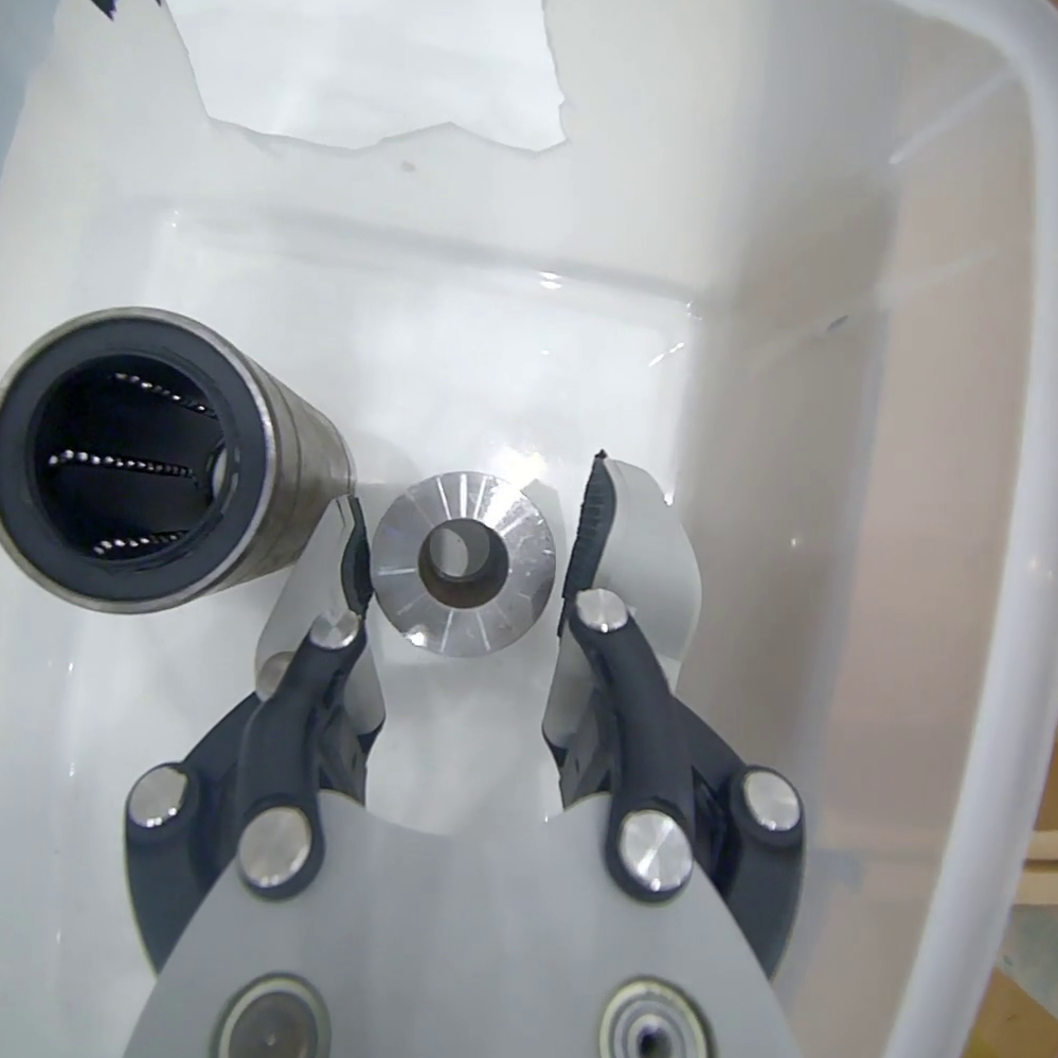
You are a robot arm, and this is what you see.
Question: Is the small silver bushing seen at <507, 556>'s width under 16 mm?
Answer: No.

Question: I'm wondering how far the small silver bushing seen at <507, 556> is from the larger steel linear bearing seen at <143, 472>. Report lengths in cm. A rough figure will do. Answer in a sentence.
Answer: Between the larger steel linear bearing seen at <143, 472> and the small silver bushing seen at <507, 556>, the distance is 8 cm.

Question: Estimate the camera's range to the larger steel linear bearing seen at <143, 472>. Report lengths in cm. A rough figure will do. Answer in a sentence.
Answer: In camera coordinates, the larger steel linear bearing seen at <143, 472> has a depth of 11 cm.

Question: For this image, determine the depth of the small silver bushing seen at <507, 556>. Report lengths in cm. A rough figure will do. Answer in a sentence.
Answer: The camera is separated from the small silver bushing seen at <507, 556> by 10 cm.

